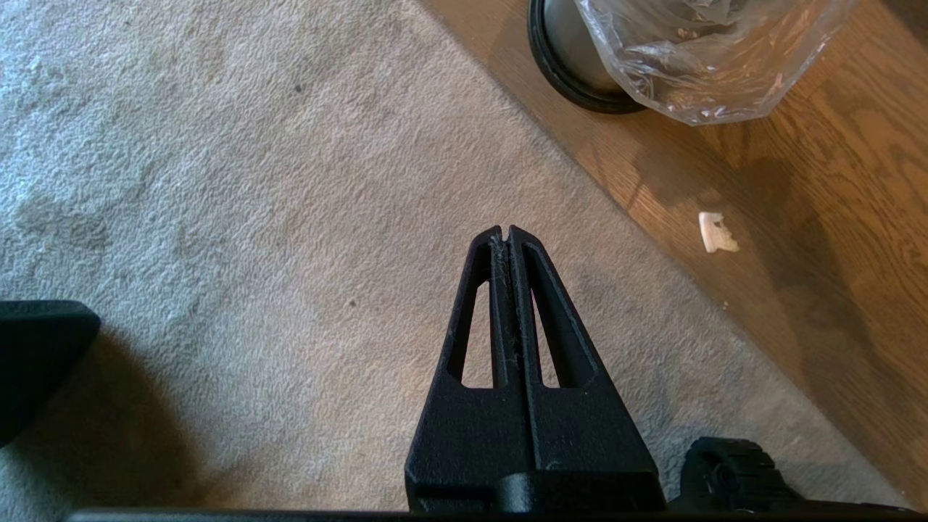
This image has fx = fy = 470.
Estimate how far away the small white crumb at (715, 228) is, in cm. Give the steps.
Physical span ≈ 5.2 cm
Edges: (711, 212), (722, 250)
Apparent span = √((722 - 711)² + (250 - 212)²) = 40 px
Depth = focal length × physical span / apparent span = 470 × 5.2 / 40 = 61.1 cm
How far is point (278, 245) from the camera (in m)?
0.61
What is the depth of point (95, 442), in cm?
62.2
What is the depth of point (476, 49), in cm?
59.8
